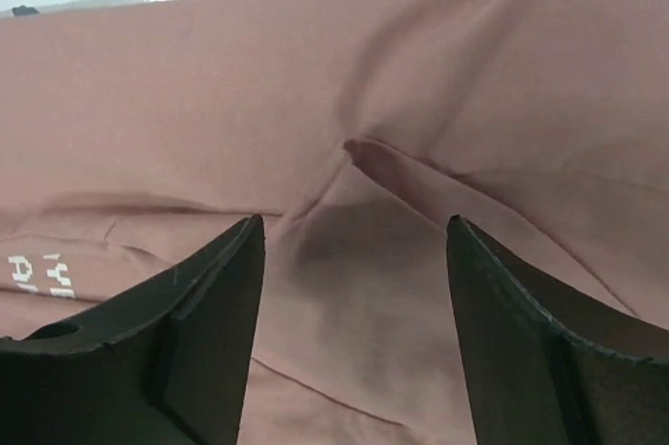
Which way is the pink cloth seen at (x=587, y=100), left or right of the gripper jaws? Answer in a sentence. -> The side of the gripper that the pink cloth seen at (x=587, y=100) is on is the right.
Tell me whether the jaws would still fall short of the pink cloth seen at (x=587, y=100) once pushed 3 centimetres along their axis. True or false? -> false
